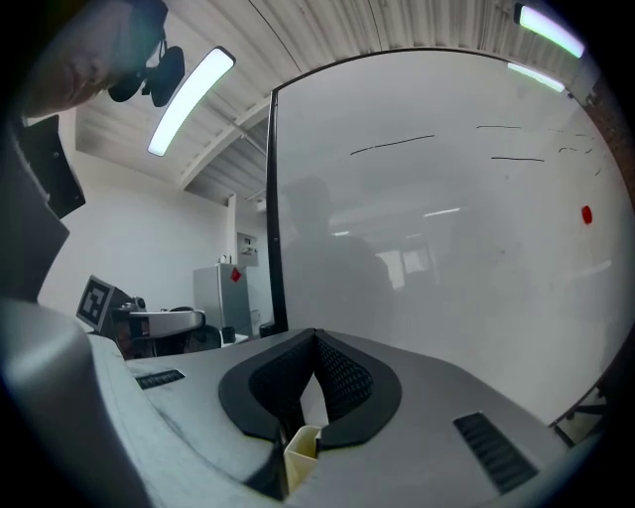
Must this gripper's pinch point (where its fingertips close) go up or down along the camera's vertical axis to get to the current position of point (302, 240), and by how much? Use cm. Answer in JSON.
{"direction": "up", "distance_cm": 6.8}

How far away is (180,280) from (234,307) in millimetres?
1009

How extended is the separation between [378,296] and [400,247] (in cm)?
6.0

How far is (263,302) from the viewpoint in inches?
121.55

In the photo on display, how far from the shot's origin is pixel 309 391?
161 millimetres

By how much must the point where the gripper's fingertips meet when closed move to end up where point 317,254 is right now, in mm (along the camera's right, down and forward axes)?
(8, -50, 84)

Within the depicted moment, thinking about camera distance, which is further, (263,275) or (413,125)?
(263,275)

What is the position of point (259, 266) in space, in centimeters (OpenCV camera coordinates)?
(-128.3, 32.2, 318.6)

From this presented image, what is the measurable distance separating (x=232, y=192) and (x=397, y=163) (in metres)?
3.50

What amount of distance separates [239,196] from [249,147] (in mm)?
1324

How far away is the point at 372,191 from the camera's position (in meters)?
0.18

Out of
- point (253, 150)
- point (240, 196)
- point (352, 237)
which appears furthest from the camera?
point (240, 196)

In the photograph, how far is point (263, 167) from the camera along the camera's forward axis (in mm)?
2359

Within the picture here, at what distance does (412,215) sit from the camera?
15.5 centimetres

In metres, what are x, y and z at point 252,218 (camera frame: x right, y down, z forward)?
(-1.489, -0.760, 3.240)

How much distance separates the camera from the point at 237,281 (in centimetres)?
214.0

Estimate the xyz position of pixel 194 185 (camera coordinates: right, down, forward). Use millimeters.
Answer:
(-2337, -1277, 2252)

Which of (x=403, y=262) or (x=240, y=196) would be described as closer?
(x=403, y=262)

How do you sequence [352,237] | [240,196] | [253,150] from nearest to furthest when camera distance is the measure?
[352,237] → [253,150] → [240,196]

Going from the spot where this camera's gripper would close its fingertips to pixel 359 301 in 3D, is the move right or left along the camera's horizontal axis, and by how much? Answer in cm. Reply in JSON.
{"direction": "right", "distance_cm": 5.5}

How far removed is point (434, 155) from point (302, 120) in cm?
24.7

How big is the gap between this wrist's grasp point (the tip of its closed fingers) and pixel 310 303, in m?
0.08

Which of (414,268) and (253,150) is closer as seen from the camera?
(414,268)

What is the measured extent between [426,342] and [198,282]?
8.997 feet

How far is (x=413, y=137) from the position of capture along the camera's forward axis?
16.2 centimetres

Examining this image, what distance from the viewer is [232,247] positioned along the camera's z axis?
8.894ft

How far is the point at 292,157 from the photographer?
0.23 meters
